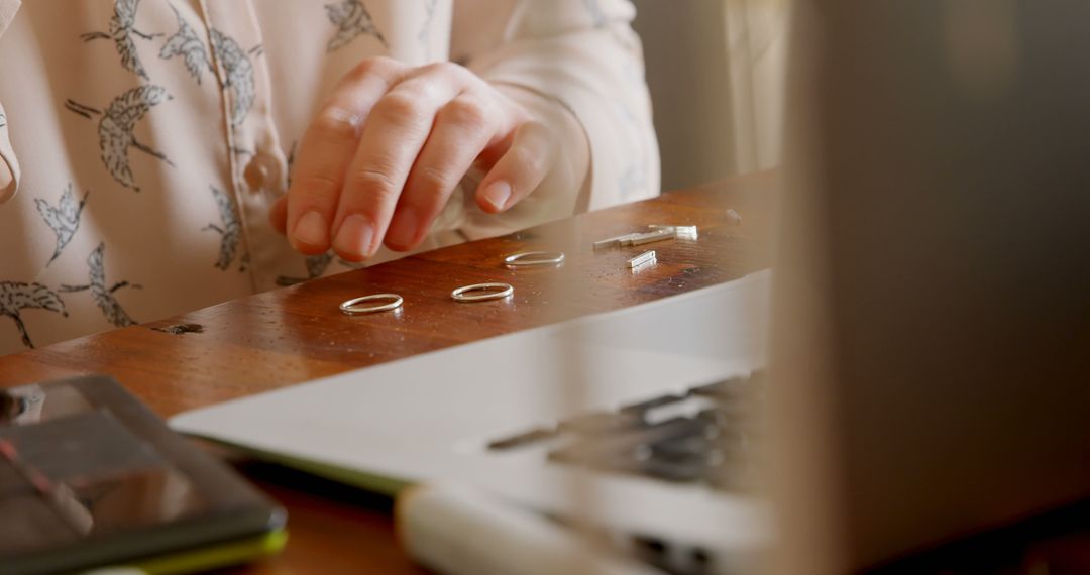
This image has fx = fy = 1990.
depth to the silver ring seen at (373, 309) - 25.9 in.
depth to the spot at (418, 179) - 29.5 in.
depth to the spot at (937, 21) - 16.1 in.
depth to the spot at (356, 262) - 28.7 in.
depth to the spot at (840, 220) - 16.2 in.
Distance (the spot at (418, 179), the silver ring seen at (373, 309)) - 4.0 in.
